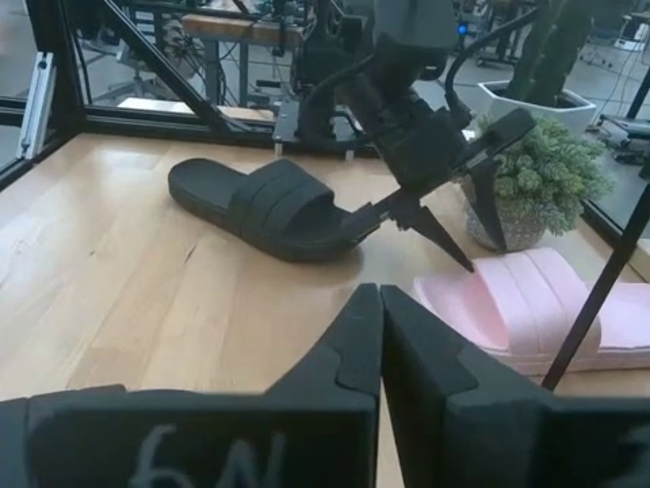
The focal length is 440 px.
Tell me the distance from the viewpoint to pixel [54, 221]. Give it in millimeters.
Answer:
455 mm from the camera.
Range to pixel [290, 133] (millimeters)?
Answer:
Maybe 657 mm.
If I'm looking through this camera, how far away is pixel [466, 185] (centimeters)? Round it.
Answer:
Looks like 38 cm.
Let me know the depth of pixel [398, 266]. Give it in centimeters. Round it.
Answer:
45 cm from the camera.
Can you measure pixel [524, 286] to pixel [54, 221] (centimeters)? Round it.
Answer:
That's roughly 45 cm.
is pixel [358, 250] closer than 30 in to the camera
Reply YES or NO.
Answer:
YES
